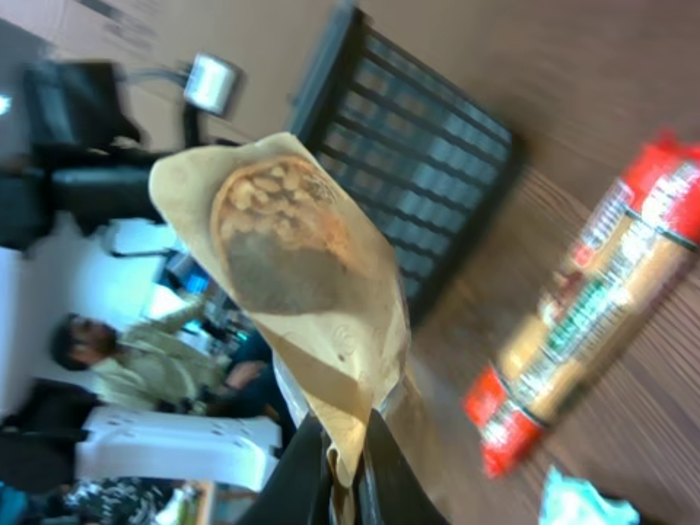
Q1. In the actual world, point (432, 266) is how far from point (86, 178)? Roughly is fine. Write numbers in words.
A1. Forty-two centimetres

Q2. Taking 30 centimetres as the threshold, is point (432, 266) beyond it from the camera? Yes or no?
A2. Yes

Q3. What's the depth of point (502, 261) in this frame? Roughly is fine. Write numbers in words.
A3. Fifty-six centimetres

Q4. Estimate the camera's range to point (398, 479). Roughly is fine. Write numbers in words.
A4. Seven centimetres

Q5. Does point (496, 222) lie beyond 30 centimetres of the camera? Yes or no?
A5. Yes

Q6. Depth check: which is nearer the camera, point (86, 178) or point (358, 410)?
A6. Point (358, 410)

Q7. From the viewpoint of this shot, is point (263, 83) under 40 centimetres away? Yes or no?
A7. No

